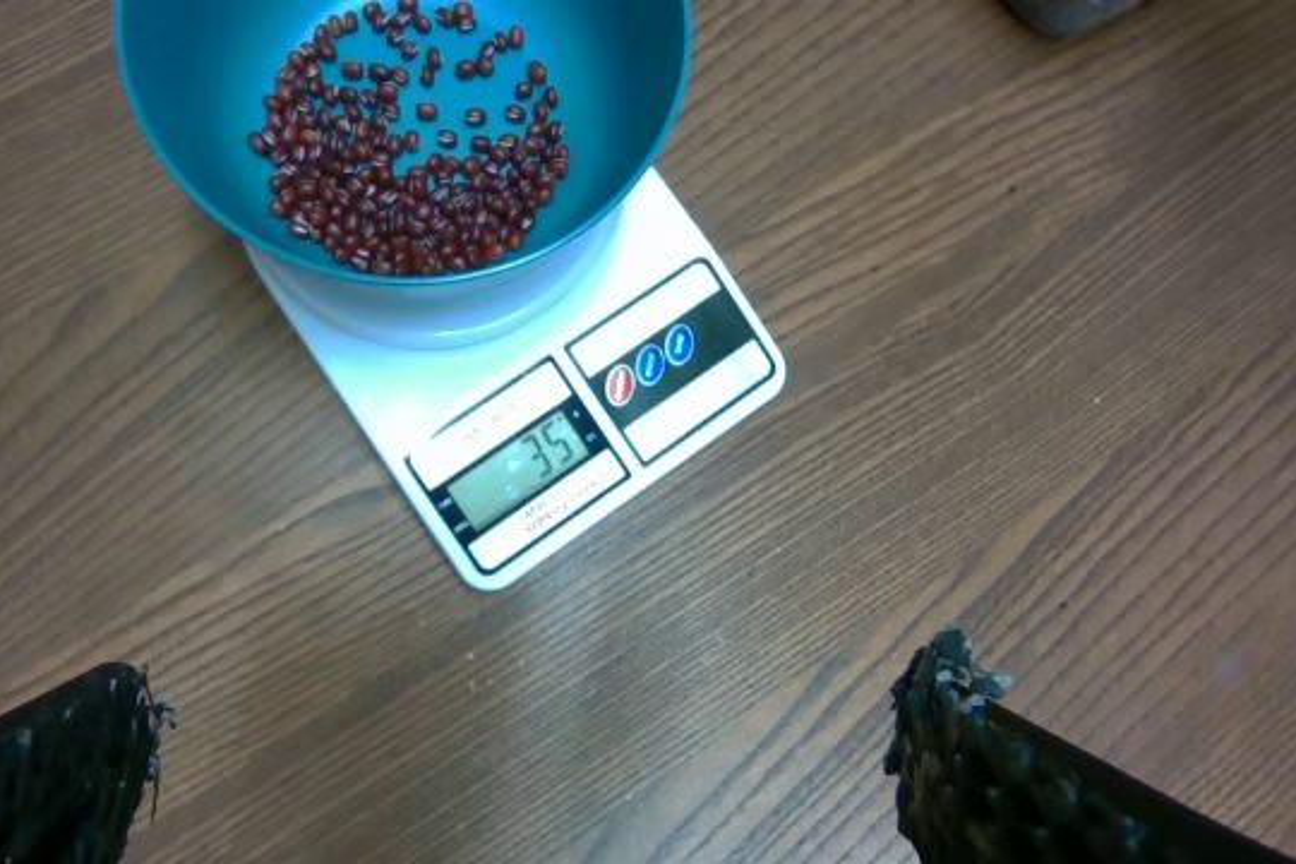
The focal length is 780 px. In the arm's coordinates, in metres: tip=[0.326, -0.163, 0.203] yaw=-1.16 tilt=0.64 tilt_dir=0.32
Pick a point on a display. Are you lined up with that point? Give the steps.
Display: pixel (543, 454)
Going straight down, the gripper lands at: (492, 619)
Error right in the picture ~ 0.018 m
Error up in the picture ~ 0.061 m
Picture right, in the arm's axes = (cos(yaw), sin(yaw)) = (cos(-1.16), sin(-1.16)) = (0.399, -0.917)
Picture up, in the arm's axes = (-sin(yaw), cos(yaw)) = (0.917, 0.399)
Move = error right * picture right + error up * picture up = 0.018 * (0.399, -0.917) + 0.061 * (0.917, 0.399) = (0.063, 0.008) m
Goal = tip + move = (0.326, -0.163) + (0.063, 0.008) = (0.389, -0.155) m
Length of the move = sqrt(0.063**2 + 0.008**2) = 0.064 m
Lined up (within 0.02 m)? 0.064 >= 0.02, so no
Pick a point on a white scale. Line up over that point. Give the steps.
White scale: pixel (538, 382)
Going straight down, the gripper lands at: (492, 619)
Error right in the picture ~ 0.015 m
Error up in the picture ~ 0.088 m
Picture right, in the arm's axes = (cos(yaw), sin(yaw)) = (cos(-1.16), sin(-1.16)) = (0.399, -0.917)
Picture up, in the arm's axes = (-sin(yaw), cos(yaw)) = (0.917, 0.399)
Move = error right * picture right + error up * picture up = 0.015 * (0.399, -0.917) + 0.088 * (0.917, 0.399) = (0.087, 0.021) m
Goal = tip + move = (0.326, -0.163) + (0.087, 0.021) = (0.413, -0.142) m
Length of the move = sqrt(0.087**2 + 0.021**2) = 0.089 m
Lined up before the move (within 0.02 m)? 0.089 >= 0.02, so no
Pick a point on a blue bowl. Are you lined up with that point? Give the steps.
Blue bowl: pixel (202, 46)
Going straight down, the gripper lands at: (492, 619)
Error right in the picture ~ -0.099 m
Error up in the picture ~ 0.185 m
Picture right, in the arm's axes = (cos(yaw), sin(yaw)) = (cos(-1.16), sin(-1.16)) = (0.399, -0.917)
Picture up, in the arm's axes = (-sin(yaw), cos(yaw)) = (0.917, 0.399)
Move = error right * picture right + error up * picture up = -0.099 * (0.399, -0.917) + 0.185 * (0.917, 0.399) = (0.130, 0.165) m
Goal = tip + move = (0.326, -0.163) + (0.130, 0.165) = (0.456, 0.002) m
Length of the move = sqrt(0.130**2 + 0.165**2) = 0.210 m
Lined up (within 0.02 m)? 0.210 >= 0.02, so no
